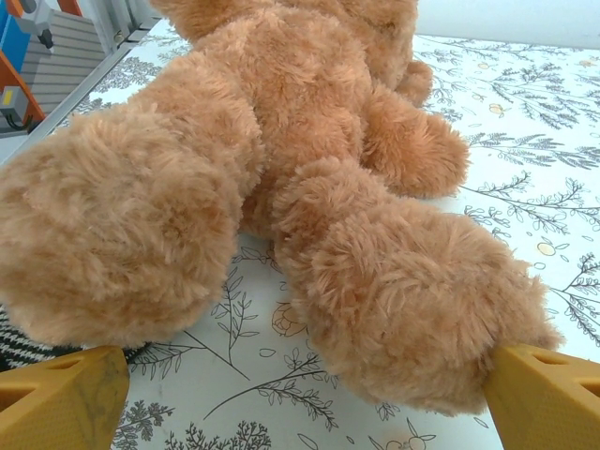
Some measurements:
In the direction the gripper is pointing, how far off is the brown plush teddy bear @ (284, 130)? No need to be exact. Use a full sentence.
The along-axis distance from the fingertips to the brown plush teddy bear @ (284, 130) works out to 9 centimetres.
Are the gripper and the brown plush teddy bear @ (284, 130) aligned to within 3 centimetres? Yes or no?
no
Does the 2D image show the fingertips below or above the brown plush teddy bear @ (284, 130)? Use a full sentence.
In the 2D image, the fingertips are below the brown plush teddy bear @ (284, 130).
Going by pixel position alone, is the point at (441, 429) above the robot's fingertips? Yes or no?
No.
